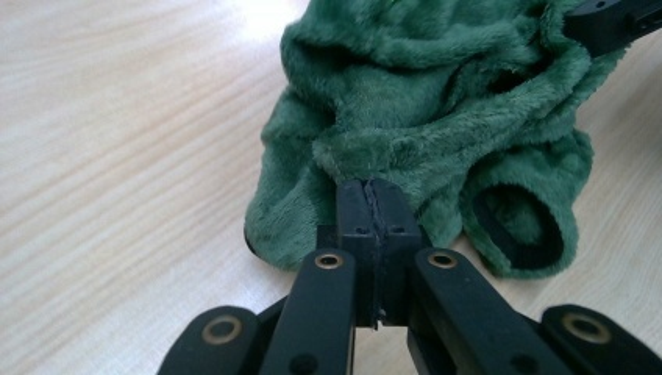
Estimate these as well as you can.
front-most of pixel 303,91, pixel 27,152: Pixel 303,91.
pixel 364,228-to-pixel 32,288 depth gap: 7.1 centimetres.
pixel 119,360 distance from pixel 364,228: 12.8 centimetres.
farther one between pixel 149,228 and pixel 119,360: Pixel 149,228.
pixel 595,69 camera depth: 13.8 centimetres.
